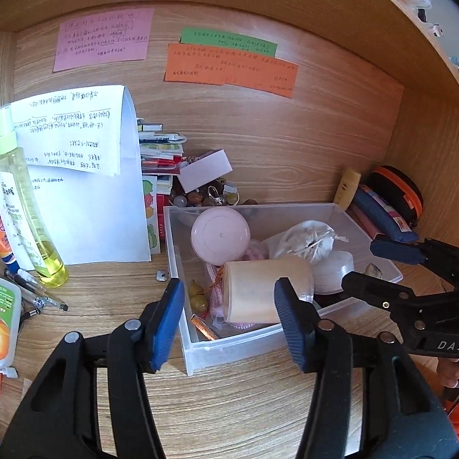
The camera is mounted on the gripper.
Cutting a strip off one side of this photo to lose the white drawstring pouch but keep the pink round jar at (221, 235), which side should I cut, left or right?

Right.

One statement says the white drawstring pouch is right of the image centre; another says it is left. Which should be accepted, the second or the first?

The first.

